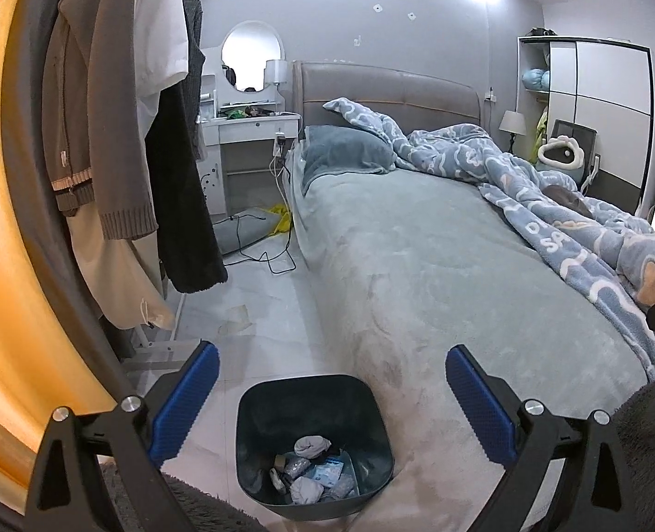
<question>Which is further off, the pale crumpled scrap @ (237,322) or the wheeled rack @ (160,353)? Tell me briefly.</question>
<answer>The pale crumpled scrap.</answer>
<question>I want to know how far the surface at (300,176) is from the camera. Use inches. Round it. Tell me briefly.</question>
<answer>48 in or so.</answer>
<question>Could you figure out which of the dark teal trash bin @ (250,426) and the white dressing table @ (250,129) is farther away? Tell me briefly.</question>
<answer>That's the white dressing table.</answer>
<question>quick q: the surface at (440,209) under 14 in from the cam?</question>
<answer>No.</answer>
<question>Could you estimate how far the surface at (541,383) is from the camera (inches)? Round it. Tell me briefly.</question>
<answer>That's 9 in.</answer>
<question>What is the Euclidean distance between the surface at (181,357) and the dark teal trash bin @ (250,426) (inches)? Round it. Tell me briefly.</question>
<answer>Looks like 20 in.</answer>
<question>Which sits closer to the camera, the surface at (366,25) or the surface at (181,357), in this frame? Tell me briefly.</question>
<answer>The closer one is the surface at (181,357).</answer>
<question>The surface at (342,240) — depth (inches)? Round it. Tell me briefly.</question>
<answer>It's 26 in away.</answer>
